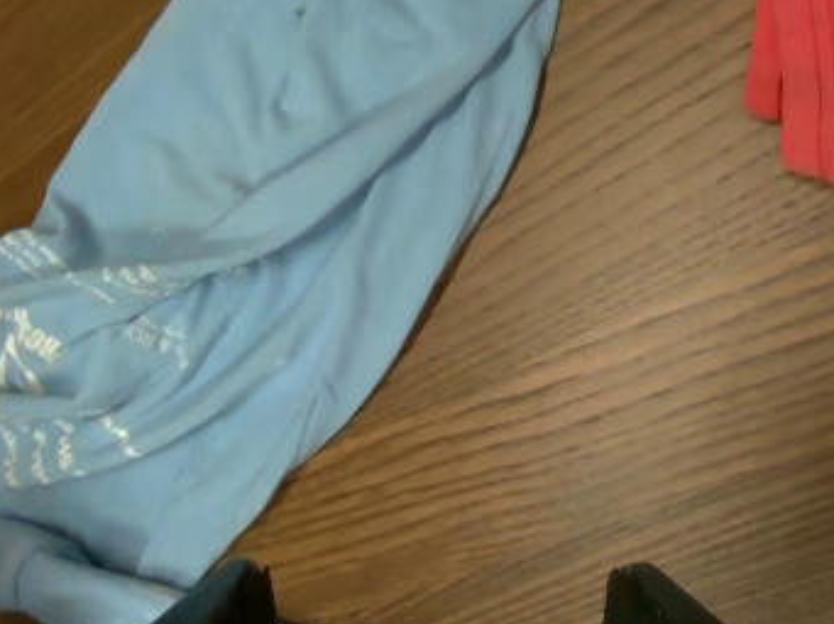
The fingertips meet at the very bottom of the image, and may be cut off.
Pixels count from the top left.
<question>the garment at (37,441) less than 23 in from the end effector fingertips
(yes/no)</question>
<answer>Yes</answer>
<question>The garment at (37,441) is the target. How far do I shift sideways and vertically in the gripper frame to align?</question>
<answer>Left by 8.2 in, down by 6.3 in</answer>
